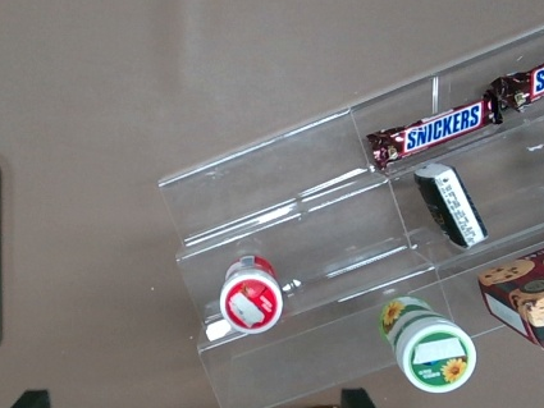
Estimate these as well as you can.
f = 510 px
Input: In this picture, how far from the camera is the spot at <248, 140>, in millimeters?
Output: 569 mm from the camera.
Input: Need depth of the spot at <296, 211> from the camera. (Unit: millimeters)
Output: Maybe 575 mm.
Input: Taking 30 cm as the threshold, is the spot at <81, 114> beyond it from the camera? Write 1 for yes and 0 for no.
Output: 1
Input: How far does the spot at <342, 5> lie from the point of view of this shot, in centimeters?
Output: 56.0 cm, roughly.
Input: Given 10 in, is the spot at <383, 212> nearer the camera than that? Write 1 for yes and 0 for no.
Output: 0
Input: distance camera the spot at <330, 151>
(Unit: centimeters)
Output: I'd say 57.3 cm.
